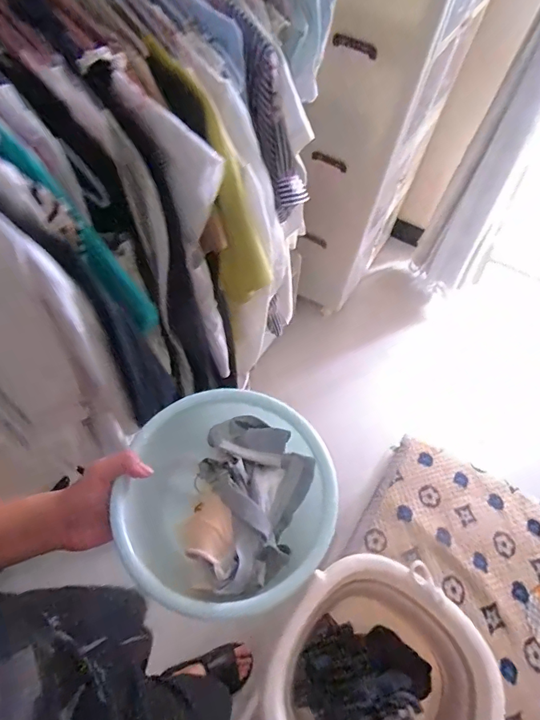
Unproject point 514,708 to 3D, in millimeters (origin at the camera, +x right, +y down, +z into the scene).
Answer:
(488, 697, 874)

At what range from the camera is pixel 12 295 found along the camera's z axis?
1.688ft

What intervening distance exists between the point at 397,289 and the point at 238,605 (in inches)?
73.30

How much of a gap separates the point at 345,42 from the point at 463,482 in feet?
3.849

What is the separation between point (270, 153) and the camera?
688mm

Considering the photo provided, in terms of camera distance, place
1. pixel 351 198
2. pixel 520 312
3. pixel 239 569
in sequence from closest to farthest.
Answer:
pixel 239 569
pixel 351 198
pixel 520 312

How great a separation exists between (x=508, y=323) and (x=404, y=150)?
1.059 meters

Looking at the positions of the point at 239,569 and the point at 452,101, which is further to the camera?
the point at 452,101

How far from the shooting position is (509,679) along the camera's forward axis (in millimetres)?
896

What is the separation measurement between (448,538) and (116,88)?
1.112m

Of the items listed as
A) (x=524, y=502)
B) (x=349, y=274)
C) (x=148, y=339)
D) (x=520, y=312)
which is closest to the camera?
(x=148, y=339)

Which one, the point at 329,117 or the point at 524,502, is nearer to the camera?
the point at 524,502

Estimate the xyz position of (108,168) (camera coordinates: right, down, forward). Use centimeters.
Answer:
(-19.4, -23.0, 52.5)

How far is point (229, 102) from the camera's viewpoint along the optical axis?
602mm

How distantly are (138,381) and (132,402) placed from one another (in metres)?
0.035

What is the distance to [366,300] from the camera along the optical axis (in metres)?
2.081

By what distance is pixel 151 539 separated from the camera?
459mm

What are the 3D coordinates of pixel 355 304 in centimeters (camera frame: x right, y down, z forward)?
(40.7, -26.5, 208.7)

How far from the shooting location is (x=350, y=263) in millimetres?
1751

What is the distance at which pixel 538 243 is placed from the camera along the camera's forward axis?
6.887 feet

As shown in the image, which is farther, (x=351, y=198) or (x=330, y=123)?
(x=351, y=198)

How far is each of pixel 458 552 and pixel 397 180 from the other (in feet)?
4.097

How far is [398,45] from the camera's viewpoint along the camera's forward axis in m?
1.106
